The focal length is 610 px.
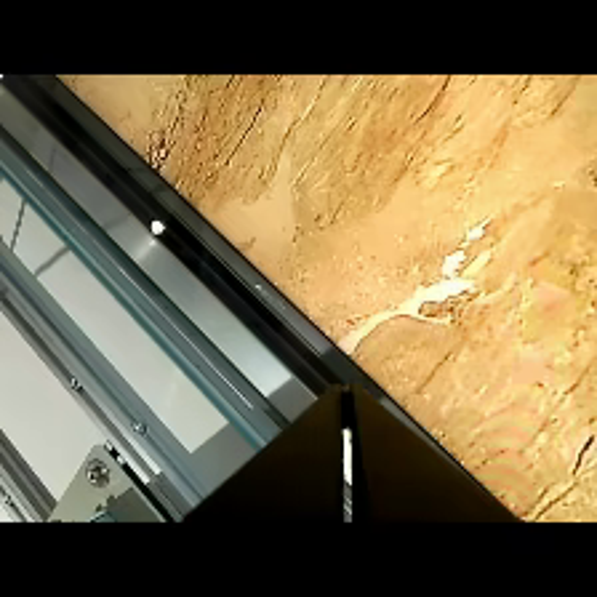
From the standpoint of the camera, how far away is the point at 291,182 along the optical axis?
30.8 centimetres

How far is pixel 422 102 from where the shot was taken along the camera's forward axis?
27.5 centimetres

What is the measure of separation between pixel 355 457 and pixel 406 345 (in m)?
0.166

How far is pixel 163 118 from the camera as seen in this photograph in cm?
33.3

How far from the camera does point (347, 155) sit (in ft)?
0.965

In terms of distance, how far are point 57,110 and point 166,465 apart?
0.217 meters

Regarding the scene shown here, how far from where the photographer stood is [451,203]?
27.8 centimetres

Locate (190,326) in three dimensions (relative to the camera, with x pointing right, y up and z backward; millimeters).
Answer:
(-39, 3, -342)

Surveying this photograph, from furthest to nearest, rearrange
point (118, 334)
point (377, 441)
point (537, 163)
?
point (118, 334) > point (537, 163) > point (377, 441)

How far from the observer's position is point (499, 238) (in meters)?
0.271

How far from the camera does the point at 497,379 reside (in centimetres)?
28.2

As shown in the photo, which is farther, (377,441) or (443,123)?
(443,123)

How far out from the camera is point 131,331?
14.16 inches

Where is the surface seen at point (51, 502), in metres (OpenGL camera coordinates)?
(-0.140, -0.115, -0.412)

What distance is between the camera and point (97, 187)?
35.6cm

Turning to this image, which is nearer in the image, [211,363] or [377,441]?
[377,441]

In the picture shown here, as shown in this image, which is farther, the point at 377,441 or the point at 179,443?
the point at 179,443

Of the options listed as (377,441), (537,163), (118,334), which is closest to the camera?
(377,441)

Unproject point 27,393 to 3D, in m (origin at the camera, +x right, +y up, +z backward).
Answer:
(-0.153, -0.041, -0.404)

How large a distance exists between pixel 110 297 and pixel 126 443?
87mm

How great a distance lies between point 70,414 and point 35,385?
0.110ft

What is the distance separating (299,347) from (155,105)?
0.154m

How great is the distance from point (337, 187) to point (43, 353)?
0.698ft
